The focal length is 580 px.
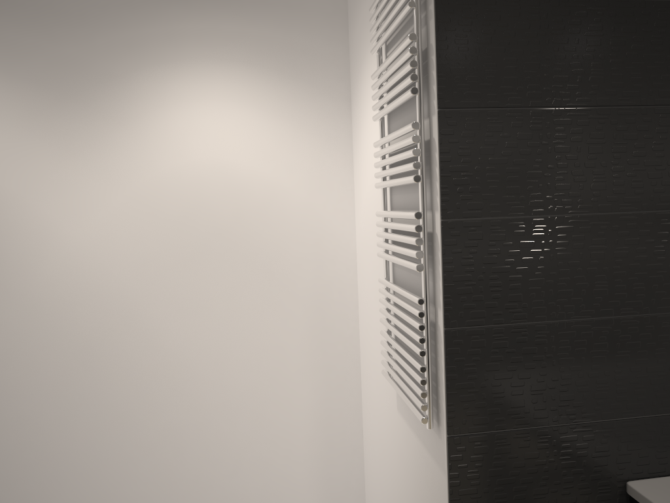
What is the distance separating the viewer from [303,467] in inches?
105

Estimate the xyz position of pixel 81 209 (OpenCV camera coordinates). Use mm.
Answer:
(-1083, -99, 2477)

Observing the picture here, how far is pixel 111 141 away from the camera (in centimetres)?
248

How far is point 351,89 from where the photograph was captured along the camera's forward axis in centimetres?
262

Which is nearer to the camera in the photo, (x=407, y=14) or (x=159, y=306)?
(x=407, y=14)

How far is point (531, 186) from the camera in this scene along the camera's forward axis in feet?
4.94

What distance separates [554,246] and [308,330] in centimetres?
138

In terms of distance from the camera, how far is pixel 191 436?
2583 mm

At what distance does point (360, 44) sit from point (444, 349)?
1.40 m

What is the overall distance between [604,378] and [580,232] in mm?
401

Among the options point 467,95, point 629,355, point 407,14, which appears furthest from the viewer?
point 407,14

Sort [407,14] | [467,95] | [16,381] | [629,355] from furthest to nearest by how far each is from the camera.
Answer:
[16,381], [407,14], [629,355], [467,95]

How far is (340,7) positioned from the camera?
8.54ft

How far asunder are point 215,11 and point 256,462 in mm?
2012

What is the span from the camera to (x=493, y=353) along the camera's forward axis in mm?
1510

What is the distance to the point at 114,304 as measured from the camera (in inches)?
98.9

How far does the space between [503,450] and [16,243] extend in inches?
81.7

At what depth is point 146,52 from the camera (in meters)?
2.49

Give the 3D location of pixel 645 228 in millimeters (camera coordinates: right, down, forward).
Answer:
(835, -11, 1560)

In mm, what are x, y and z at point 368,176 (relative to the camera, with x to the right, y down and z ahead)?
(133, -225, 2335)

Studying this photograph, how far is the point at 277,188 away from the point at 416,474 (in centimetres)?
134

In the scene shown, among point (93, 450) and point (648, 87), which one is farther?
point (93, 450)
